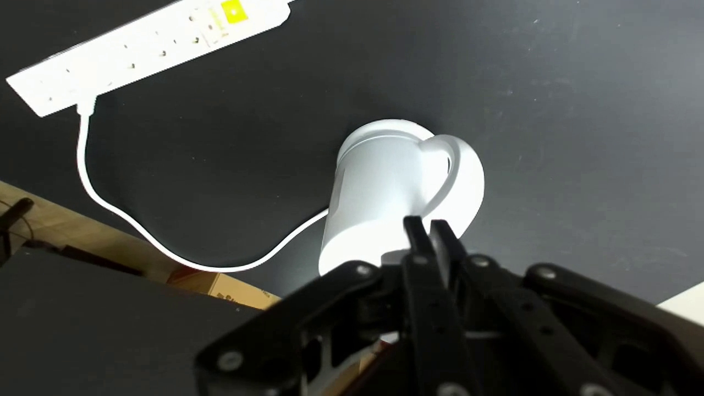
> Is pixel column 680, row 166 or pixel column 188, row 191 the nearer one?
pixel column 680, row 166
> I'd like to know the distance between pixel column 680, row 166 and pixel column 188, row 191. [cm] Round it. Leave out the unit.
62
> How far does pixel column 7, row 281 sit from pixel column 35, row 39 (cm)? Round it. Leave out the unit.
67
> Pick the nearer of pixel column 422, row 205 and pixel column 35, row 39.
pixel column 422, row 205
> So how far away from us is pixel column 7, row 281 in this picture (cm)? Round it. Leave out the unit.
86
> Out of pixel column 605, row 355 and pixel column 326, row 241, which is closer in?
pixel column 605, row 355
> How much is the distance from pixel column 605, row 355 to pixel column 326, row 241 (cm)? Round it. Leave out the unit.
27
